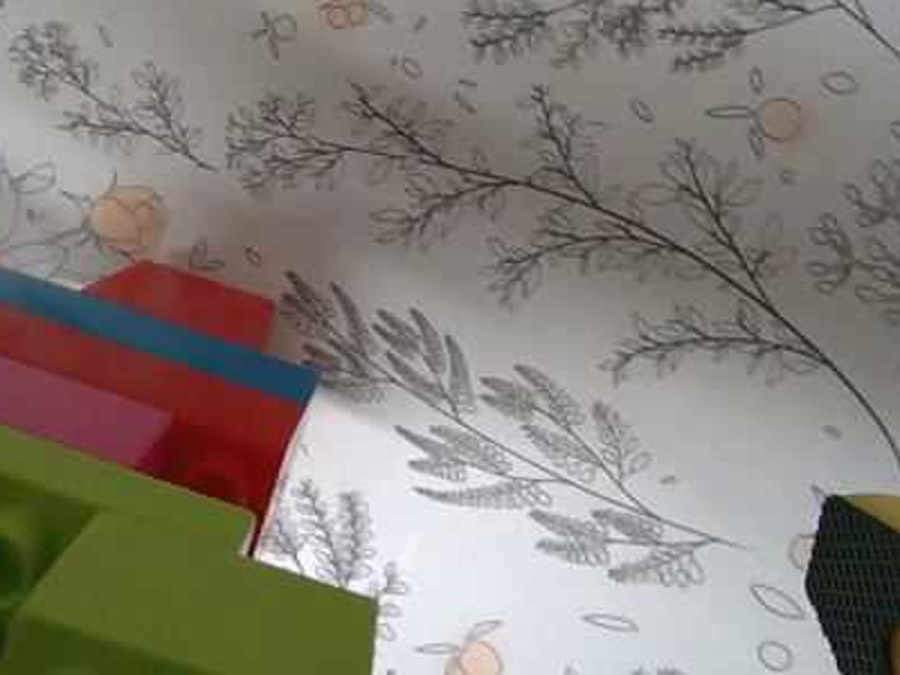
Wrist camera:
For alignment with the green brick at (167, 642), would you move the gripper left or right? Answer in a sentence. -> In this image, the green brick at (167, 642) sits on the gripper's left.
